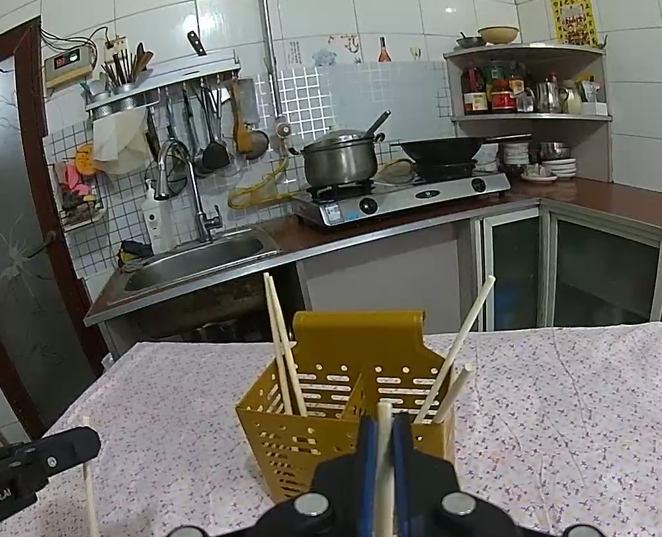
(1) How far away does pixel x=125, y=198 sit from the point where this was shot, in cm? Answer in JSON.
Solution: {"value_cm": 143.9}
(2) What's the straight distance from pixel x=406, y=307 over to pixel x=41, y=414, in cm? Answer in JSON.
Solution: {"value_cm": 177.9}
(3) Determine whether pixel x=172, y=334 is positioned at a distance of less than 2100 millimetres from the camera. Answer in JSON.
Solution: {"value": true}
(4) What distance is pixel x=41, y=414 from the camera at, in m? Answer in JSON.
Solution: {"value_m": 1.527}
